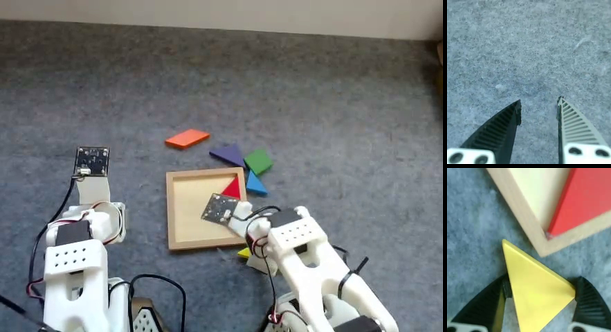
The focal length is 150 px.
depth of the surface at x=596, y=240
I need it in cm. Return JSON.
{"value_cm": 10.3}
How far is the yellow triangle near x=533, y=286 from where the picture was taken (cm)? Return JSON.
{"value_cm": 10.6}
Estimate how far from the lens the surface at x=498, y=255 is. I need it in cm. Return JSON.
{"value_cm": 11.0}
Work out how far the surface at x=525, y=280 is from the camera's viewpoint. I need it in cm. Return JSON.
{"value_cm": 10.5}
